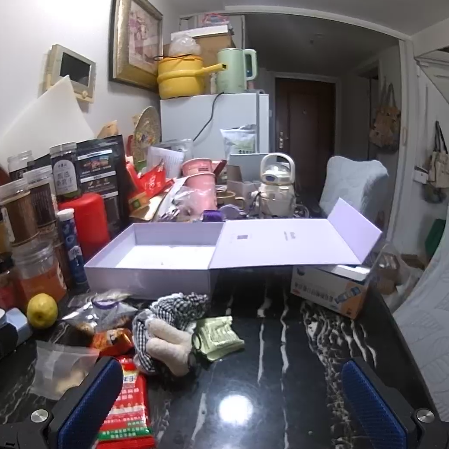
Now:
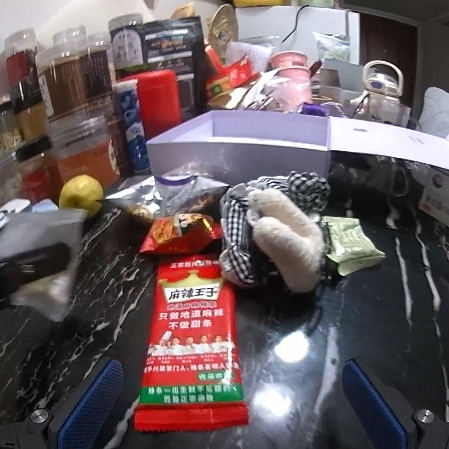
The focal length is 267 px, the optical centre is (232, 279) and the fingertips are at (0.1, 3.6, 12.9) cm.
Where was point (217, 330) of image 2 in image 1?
[136, 399]
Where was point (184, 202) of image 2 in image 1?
[111, 321]
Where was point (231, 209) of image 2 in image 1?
[138, 329]
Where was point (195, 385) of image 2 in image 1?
[126, 428]
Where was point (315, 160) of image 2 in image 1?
[200, 276]
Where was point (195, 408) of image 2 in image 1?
[128, 440]
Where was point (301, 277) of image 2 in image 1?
[178, 367]
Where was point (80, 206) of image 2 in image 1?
[42, 319]
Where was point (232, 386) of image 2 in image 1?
[145, 427]
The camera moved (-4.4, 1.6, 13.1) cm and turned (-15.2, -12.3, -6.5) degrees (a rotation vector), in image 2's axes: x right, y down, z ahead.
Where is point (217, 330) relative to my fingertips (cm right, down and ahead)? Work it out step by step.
Match in image 1: (136, 399)
Lens distortion: too large to triangulate
Estimated depth ≈ 15.3 cm
Right of the camera = (x - centre x) * depth / focal length = (217 - 232) * 15.3 / 267 = -0.9 cm
Down from the camera = (y - centre y) * depth / focal length = (330 - 279) * 15.3 / 267 = 2.9 cm
Offset = (right, down, depth) - fingertips = (-0.9, 2.9, 15.3) - (0.1, 3.6, 12.9) = (-1.0, -0.7, 2.4) cm
Between the fingers? no
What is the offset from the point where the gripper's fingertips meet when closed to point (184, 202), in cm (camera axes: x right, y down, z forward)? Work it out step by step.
Match in image 1: (111, 321)
Lens distortion: too large to triangulate
Estimated depth ≈ 21.6 cm
Right of the camera ≈ -4.1 cm
Down from the camera ≈ -6.6 cm
Offset = (right, down, depth) - fingertips = (-4.1, -6.6, 21.6) - (0.1, 3.6, 12.9) = (-4.2, -10.2, 8.7) cm
Between the fingers? no
